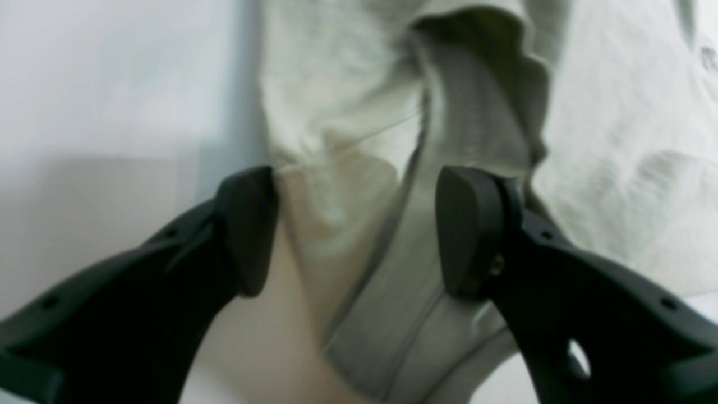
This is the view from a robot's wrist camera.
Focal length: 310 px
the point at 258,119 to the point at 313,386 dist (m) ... 0.105
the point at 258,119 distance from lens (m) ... 0.110
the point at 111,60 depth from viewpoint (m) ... 0.101
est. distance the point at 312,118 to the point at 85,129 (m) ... 0.074
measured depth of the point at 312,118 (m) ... 0.107
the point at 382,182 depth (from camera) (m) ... 0.110
